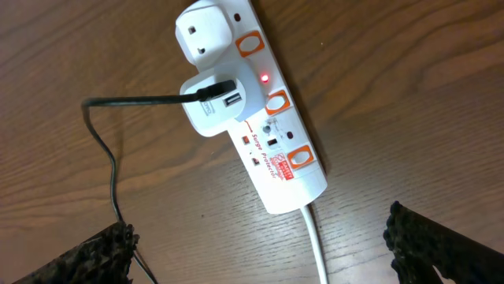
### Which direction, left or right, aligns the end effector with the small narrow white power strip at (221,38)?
left

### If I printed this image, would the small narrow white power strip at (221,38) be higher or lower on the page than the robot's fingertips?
higher

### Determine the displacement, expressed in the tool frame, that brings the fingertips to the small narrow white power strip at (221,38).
2.5 cm to the left, 6.0 cm up and 15.8 cm forward

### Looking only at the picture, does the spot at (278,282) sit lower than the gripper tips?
yes

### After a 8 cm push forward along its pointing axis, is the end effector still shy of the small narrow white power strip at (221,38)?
yes

